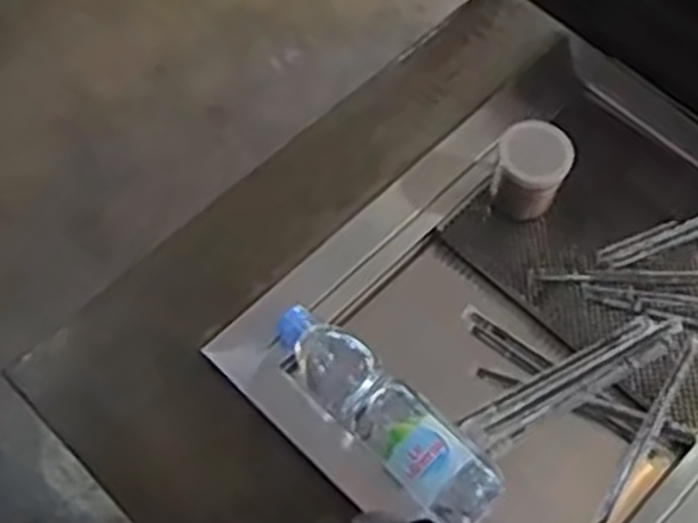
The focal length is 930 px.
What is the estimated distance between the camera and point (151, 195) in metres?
2.142

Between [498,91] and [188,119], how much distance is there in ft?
4.315

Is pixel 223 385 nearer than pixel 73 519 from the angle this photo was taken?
Yes

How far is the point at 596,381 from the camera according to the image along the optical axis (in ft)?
2.812

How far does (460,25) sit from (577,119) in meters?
0.172

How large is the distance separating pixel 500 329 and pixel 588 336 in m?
0.082

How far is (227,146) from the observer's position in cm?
217.1

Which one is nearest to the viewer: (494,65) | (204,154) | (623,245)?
(623,245)

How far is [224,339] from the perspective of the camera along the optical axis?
2.891 ft

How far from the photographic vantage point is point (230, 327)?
88.6cm

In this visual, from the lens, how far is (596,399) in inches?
33.57

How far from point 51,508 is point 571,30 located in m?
1.303

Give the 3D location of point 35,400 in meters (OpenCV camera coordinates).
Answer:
(-0.290, 0.129, 0.861)

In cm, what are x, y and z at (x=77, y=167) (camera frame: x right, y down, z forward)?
(-63.9, -22.2, 218.9)

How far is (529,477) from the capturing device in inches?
33.82

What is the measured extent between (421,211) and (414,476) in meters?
0.278

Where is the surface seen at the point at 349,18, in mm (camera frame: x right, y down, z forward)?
(0, -575, 2211)

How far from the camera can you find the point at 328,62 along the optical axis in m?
2.202

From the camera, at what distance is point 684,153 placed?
994 millimetres

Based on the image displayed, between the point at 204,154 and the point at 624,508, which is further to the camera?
the point at 204,154

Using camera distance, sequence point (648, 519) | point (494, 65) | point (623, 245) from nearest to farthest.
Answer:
point (648, 519), point (623, 245), point (494, 65)

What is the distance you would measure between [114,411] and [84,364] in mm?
55

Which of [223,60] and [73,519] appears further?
[223,60]
